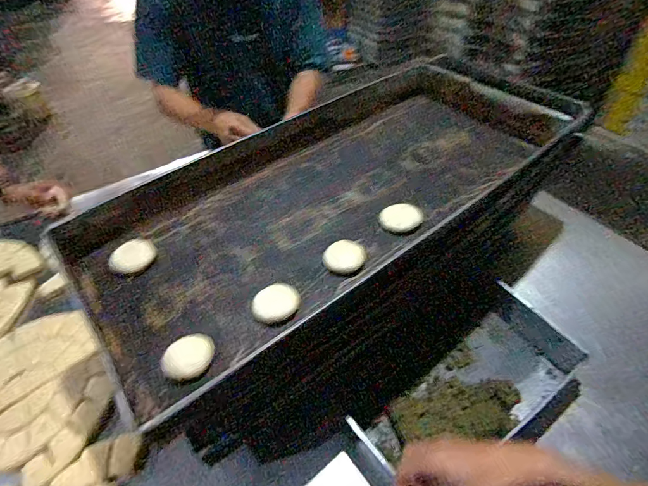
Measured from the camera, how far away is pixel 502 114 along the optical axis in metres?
0.769

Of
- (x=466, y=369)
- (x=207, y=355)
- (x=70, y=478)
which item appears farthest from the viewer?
(x=466, y=369)

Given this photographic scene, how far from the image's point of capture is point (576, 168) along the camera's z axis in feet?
2.678

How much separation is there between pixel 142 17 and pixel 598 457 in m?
1.238

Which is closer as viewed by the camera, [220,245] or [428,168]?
[220,245]

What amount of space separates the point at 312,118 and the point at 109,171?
72.07 inches

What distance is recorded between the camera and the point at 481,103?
782mm

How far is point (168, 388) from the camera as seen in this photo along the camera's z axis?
448mm

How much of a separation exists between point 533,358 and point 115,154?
7.843 feet

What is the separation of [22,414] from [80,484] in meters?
0.168

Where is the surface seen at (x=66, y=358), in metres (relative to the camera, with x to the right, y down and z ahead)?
(-0.454, 0.204, 0.682)

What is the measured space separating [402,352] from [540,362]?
0.230m

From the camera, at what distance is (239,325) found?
1.678 ft

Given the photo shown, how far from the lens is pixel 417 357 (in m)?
0.677

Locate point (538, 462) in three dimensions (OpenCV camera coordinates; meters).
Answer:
(0.201, 0.206, 0.363)

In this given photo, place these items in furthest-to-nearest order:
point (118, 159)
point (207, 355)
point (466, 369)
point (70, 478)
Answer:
point (118, 159) → point (466, 369) → point (70, 478) → point (207, 355)

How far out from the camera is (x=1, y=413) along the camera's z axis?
62.7 centimetres

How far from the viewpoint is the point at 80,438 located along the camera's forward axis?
60.6 centimetres

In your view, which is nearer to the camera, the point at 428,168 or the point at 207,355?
the point at 207,355

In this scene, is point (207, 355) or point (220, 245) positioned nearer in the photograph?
point (207, 355)

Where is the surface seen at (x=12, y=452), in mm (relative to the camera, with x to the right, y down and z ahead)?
(-470, 317, 585)

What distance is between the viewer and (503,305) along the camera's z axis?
696mm

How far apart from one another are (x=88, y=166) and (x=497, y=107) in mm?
2142
